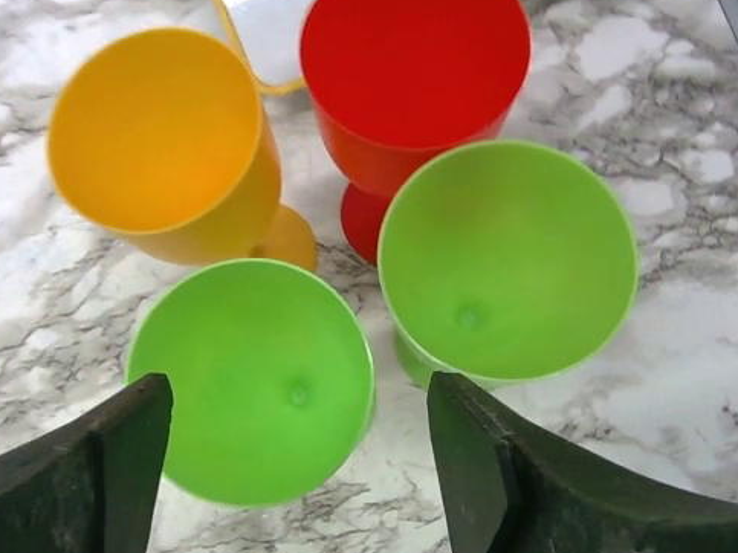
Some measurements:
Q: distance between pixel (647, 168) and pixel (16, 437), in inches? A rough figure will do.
17 inches.

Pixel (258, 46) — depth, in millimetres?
363 millimetres.

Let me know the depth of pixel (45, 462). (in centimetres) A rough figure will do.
8 centimetres.

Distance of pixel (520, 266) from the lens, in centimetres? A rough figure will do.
27 centimetres.

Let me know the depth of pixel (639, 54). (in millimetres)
399 millimetres.

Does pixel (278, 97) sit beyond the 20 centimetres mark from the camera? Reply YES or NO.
YES.

